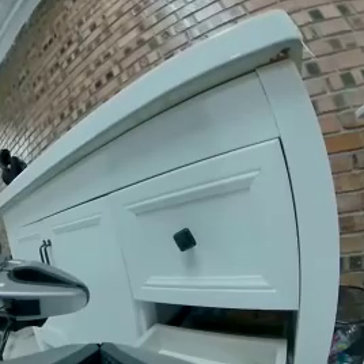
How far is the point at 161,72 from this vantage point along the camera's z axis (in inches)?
11.83

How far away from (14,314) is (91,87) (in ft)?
3.74

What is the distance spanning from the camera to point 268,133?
280mm

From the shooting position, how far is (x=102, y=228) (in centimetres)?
38.9

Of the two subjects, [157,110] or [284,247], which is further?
[157,110]

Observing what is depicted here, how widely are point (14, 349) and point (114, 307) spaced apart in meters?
1.01

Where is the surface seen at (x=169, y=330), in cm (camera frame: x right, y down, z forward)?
(-0.6, 29.4, 35.3)

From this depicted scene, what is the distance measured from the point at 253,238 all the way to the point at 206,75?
0.711 feet

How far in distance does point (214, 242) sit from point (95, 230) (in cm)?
24.5

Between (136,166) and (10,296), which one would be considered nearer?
(10,296)

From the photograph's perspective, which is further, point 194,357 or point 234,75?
point 194,357

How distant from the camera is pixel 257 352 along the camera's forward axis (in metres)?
0.29

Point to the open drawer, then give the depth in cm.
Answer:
(226, 356), 30.8 cm

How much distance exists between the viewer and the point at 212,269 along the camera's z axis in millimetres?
301

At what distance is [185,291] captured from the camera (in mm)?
311

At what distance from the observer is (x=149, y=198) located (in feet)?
1.13

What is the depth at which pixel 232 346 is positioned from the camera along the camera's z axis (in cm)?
30.8

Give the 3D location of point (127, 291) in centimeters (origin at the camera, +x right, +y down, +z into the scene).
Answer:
(-9.9, 21.6, 36.2)
